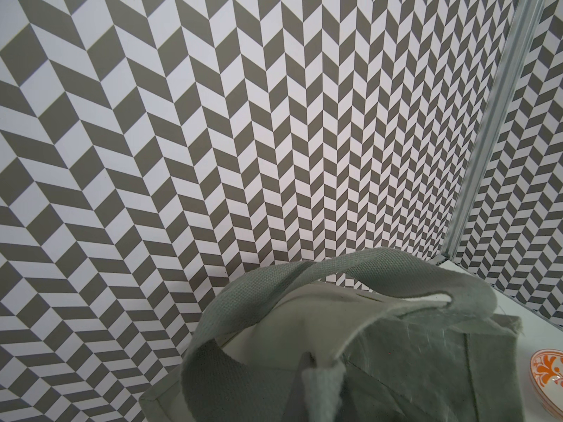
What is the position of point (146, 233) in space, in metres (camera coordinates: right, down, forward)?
(-0.158, 0.027, 0.295)

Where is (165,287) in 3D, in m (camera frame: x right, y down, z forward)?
(-0.156, 0.100, 0.333)

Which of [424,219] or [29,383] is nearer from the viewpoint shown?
[29,383]

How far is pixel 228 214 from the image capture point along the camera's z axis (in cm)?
33.3

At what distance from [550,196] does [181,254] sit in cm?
71.3

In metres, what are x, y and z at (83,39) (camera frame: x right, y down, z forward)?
(-0.157, -0.128, 0.213)

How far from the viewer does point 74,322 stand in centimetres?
29.7

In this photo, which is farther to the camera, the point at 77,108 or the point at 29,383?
the point at 29,383

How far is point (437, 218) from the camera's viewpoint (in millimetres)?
582

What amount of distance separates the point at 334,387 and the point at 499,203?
0.70m

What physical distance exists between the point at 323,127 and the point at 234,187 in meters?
0.15

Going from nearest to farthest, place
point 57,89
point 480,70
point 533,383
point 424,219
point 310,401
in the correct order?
point 310,401 < point 57,89 < point 533,383 < point 480,70 < point 424,219

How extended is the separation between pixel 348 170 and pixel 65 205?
362mm

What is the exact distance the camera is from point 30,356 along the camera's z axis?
0.29 meters

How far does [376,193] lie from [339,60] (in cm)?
23.1

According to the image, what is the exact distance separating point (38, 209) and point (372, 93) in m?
0.42

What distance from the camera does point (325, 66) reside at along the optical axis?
0.31 meters

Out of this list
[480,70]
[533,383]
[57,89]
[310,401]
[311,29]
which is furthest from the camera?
[480,70]

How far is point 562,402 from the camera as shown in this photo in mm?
313

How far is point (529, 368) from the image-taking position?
1.144 ft

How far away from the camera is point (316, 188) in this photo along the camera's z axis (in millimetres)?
382

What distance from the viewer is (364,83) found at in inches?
13.49

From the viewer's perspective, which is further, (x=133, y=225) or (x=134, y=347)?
(x=134, y=347)
